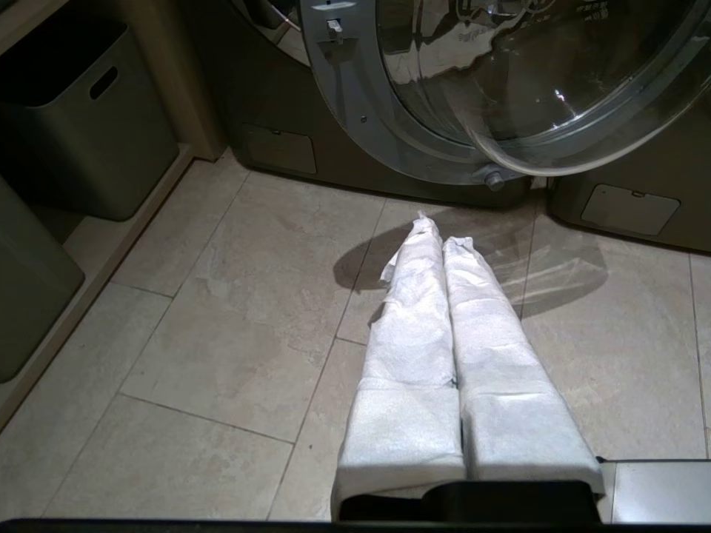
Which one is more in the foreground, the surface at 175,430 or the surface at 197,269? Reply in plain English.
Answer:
Should be the surface at 175,430.
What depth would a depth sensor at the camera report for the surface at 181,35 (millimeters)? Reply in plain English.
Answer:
Roughly 1012 mm.
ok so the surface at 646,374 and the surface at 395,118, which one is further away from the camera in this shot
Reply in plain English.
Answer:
My answer is the surface at 646,374.
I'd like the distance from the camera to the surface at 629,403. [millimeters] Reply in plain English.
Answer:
It's 849 mm away.
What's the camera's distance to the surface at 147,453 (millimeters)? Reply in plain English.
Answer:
Roughly 878 mm.
